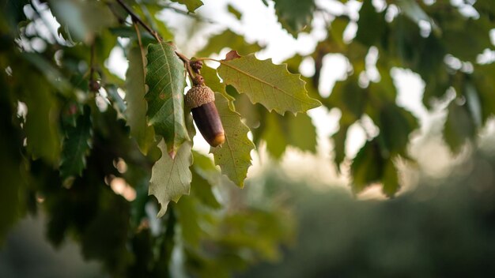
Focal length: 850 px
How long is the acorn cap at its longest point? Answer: Looks like 1.4 cm.
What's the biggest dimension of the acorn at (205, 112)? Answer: 3.3 cm.
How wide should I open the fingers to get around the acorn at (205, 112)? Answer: Around 1.2 cm, I'd say.
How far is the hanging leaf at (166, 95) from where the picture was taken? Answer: That's 38.6 cm.
